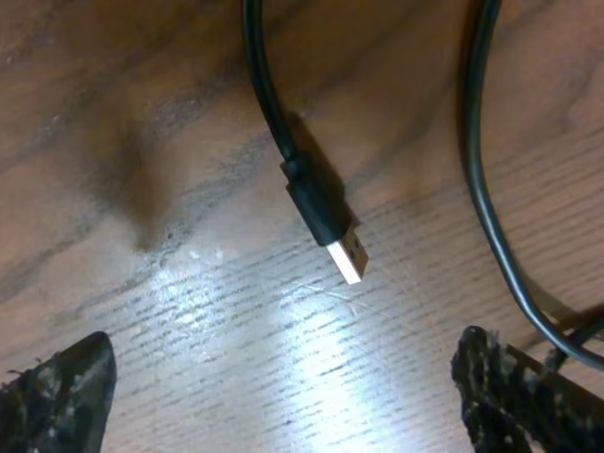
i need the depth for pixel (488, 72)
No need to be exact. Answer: 11cm
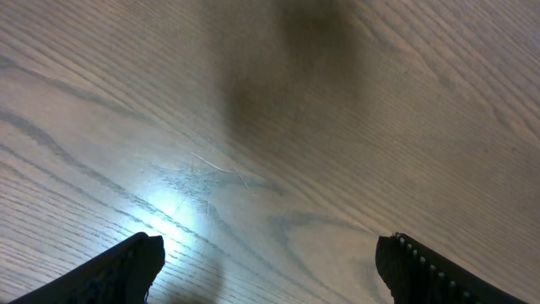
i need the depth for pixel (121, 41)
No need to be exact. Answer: 24cm
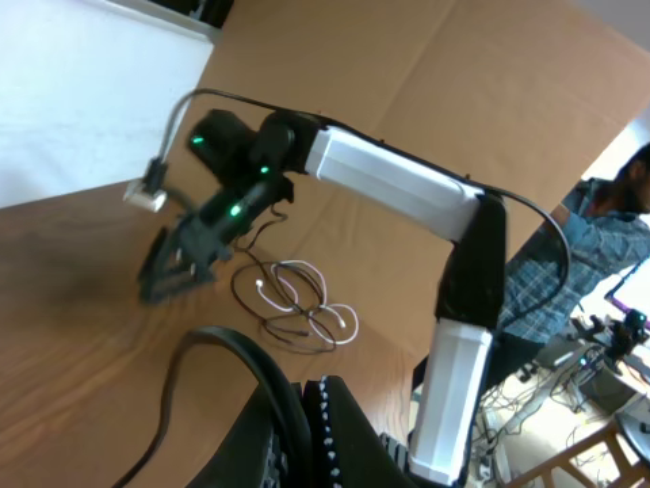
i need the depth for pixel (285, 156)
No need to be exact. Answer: 47cm
